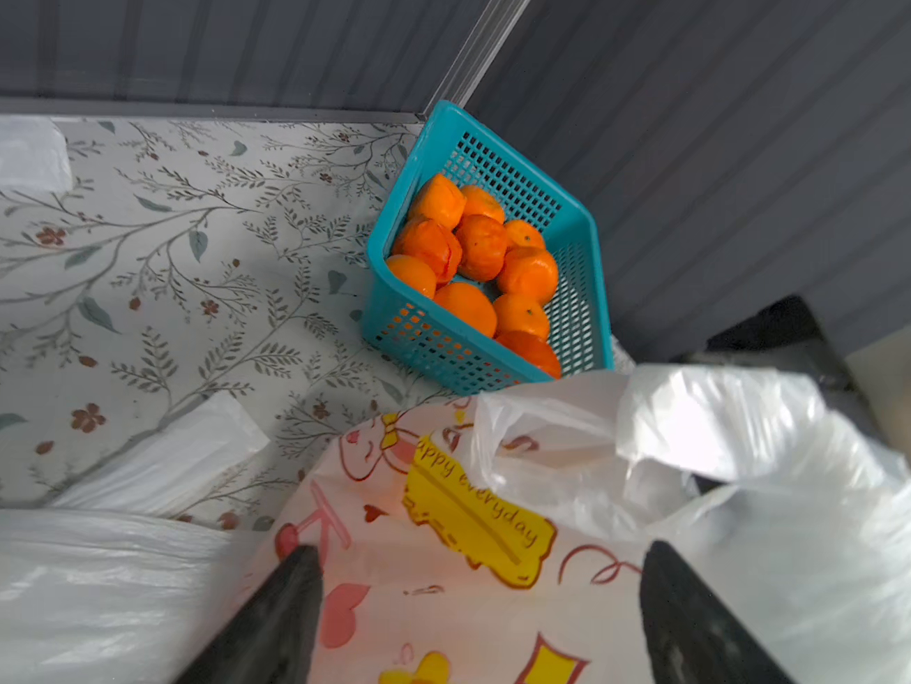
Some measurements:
To move the plastic bag near (737, 415) toward the frame edge it is already nearest, should the wrist yaw left or right? Answer in JSON.
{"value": "left"}
To push the plastic bag near (737, 415) out of the shot without it ever being centred, should the camera turn right or left? Answer in JSON.
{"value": "left"}
